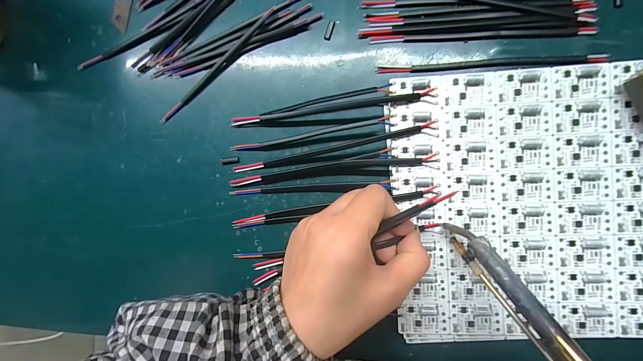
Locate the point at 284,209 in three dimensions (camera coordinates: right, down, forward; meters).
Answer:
(-0.033, 0.026, 0.259)

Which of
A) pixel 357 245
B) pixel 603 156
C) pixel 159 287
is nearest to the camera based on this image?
pixel 357 245

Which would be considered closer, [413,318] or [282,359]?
[282,359]

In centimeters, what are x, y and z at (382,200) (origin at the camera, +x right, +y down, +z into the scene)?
(4.0, 1.3, 19.2)

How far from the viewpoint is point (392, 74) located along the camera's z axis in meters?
0.249

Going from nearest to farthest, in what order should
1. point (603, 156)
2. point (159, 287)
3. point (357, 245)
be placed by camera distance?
point (357, 245) → point (603, 156) → point (159, 287)

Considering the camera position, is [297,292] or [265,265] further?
[265,265]

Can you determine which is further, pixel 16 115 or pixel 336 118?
pixel 16 115

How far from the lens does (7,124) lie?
11.13 inches

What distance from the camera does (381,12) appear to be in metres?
0.246

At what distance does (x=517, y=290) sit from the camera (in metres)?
0.175

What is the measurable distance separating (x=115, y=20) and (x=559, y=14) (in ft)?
1.257

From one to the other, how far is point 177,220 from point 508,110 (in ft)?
0.970

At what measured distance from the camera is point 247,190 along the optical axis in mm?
262

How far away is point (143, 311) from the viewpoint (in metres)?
0.216

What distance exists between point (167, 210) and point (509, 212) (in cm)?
29.3

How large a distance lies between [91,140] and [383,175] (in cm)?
27.9

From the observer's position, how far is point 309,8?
25.3 cm

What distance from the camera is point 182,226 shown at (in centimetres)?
26.8

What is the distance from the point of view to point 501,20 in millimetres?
238

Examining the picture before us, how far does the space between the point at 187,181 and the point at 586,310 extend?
0.340 meters

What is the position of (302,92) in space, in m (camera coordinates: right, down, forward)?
(-0.017, -0.078, 0.257)

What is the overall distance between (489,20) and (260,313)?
28.8 centimetres
